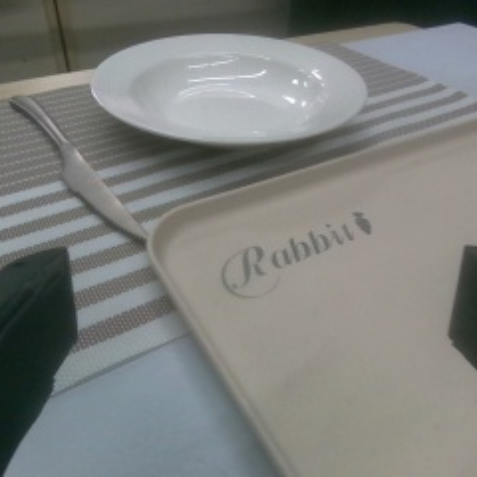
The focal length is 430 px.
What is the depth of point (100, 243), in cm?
23.5
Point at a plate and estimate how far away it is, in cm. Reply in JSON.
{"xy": [219, 90], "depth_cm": 38.3}
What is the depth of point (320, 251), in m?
0.232
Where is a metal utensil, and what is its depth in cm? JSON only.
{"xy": [82, 179], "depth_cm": 27.6}
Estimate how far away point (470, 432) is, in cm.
16.1
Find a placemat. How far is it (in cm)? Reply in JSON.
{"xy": [10, 213], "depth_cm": 25.0}
